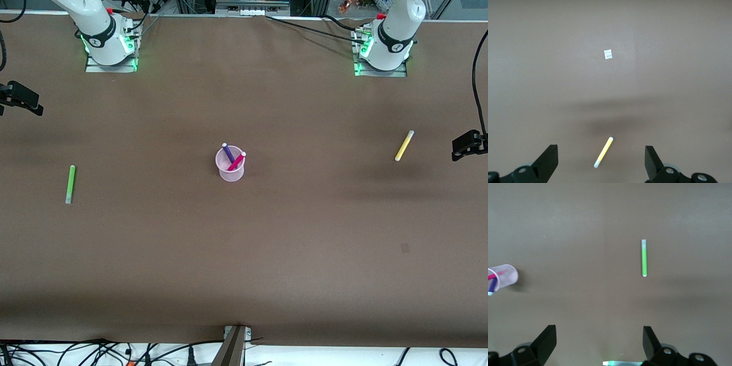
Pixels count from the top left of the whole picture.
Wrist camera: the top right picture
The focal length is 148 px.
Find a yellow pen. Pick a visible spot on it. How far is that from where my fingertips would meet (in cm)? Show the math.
Where the fingertips would meet: at (601, 149), depth ≈ 16.4 cm
Yellow pen: at (603, 152), depth ≈ 53.4 cm
Forward = object depth − fingertip depth = 53.4 − 16.4 = 37.0 cm
Right of the fingertips ≈ -1.8 cm
Down from the fingertips ≈ 15.2 cm
Total distance = √(forward² + right² + down²) = √(37.0² + (-1.8)² + 15.2²) = 40.0 cm
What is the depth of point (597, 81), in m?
0.512
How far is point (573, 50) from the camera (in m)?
0.499
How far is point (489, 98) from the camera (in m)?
0.527
